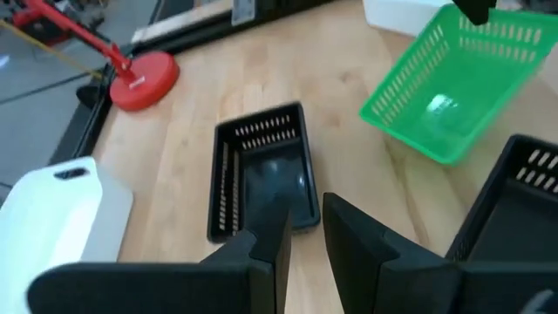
how do i move the hand so it points straight at the green basket near (x=467, y=64), left/right and up/down
1: 196 millimetres to the right and 49 millimetres down
2: 196 millimetres to the right and 49 millimetres up
3: 196 millimetres to the left and 49 millimetres down
4: 196 millimetres to the left and 49 millimetres up
=> 2
What is the distance between the camera and the black basket near (x=262, y=164)?
1: 208 millimetres
2: 375 millimetres
=> 2
Is the black basket near (x=262, y=164) to your left, gripper-wise?
1: No
2: Yes
=> 2
